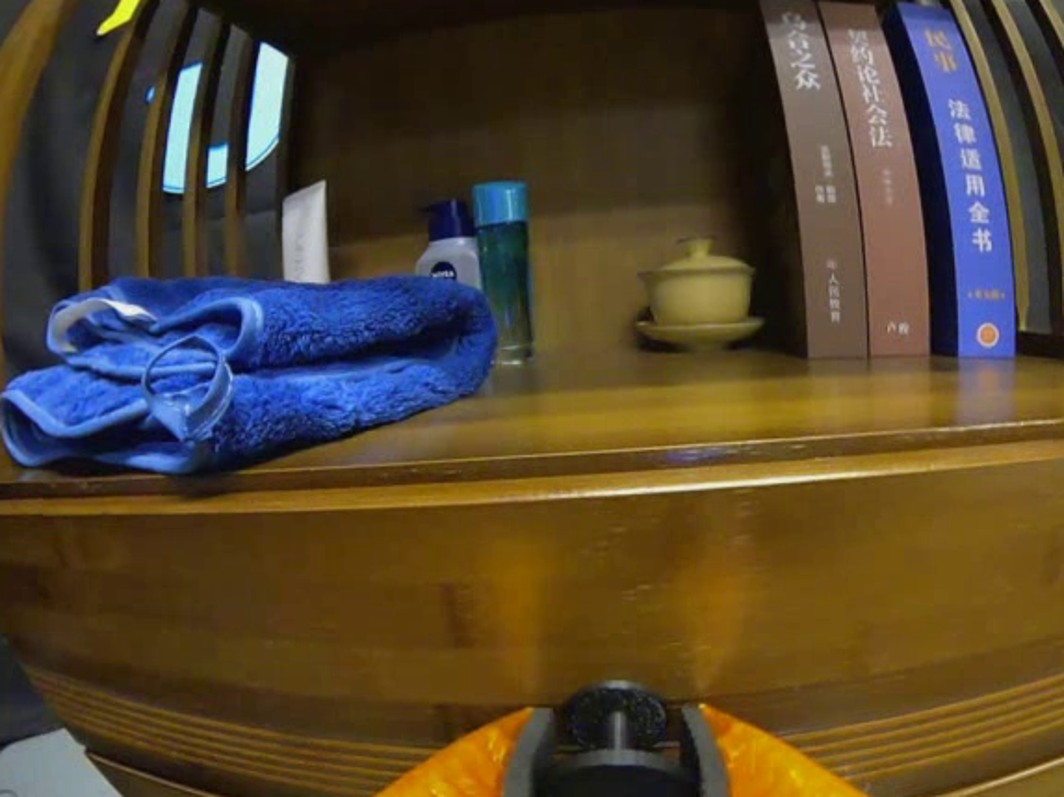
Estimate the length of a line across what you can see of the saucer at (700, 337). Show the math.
Physical size: about 7.3 cm
Edges: (643, 334), (753, 333)
Size in the image = sqrt((753 - 643)^2 + (334 - 333)^2) = 110 px
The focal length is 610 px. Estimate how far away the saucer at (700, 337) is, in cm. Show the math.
Distance from the camera = focal length * physical size / size in the image = 610 * 7.3 / 110 = 40.5 cm
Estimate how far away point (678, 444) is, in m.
0.136
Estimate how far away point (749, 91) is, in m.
0.392
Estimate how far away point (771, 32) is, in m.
0.259
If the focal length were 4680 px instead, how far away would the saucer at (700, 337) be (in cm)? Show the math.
Distance from the camera = focal length * physical size / size in the image = 4680 * 7.3 / 110 = 310.6 cm
